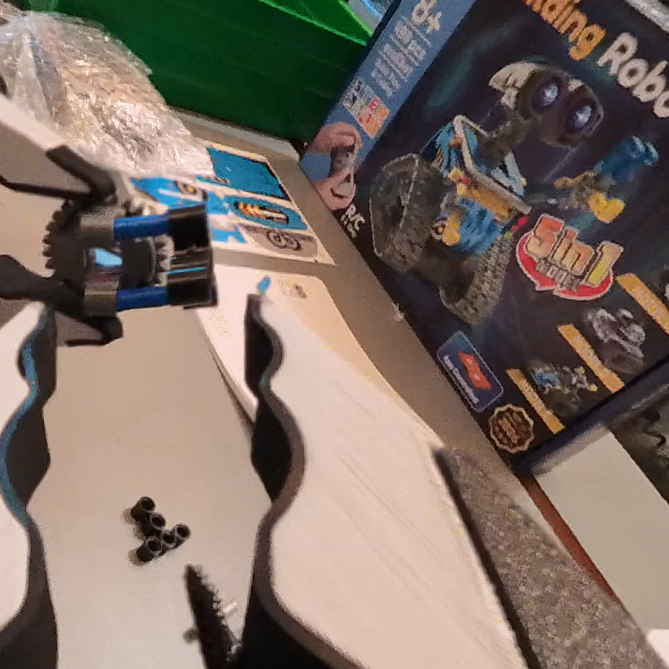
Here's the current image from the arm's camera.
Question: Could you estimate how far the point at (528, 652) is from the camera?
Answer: 7.2 cm.

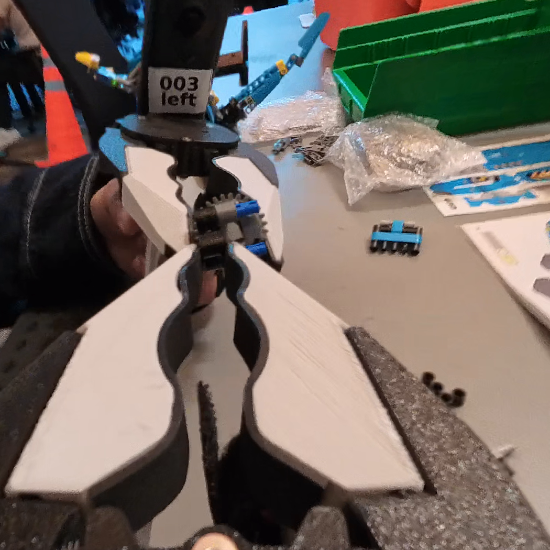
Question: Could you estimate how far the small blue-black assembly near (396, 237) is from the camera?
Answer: 37.6 cm.

